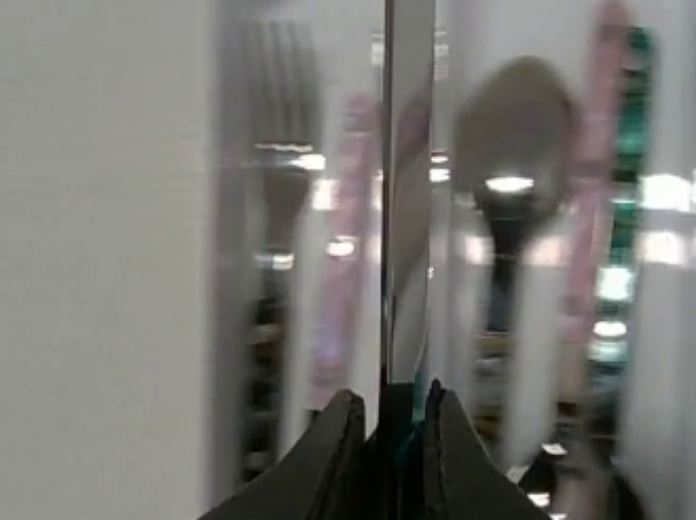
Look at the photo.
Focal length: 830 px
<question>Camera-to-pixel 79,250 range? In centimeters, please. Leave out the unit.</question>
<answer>34.3</answer>
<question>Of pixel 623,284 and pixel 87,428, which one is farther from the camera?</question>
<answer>pixel 87,428</answer>
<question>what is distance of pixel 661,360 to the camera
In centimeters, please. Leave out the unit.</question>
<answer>27.3</answer>
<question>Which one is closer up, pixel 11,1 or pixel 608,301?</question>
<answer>pixel 608,301</answer>
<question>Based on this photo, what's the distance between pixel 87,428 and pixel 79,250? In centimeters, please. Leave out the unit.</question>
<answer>7.1</answer>
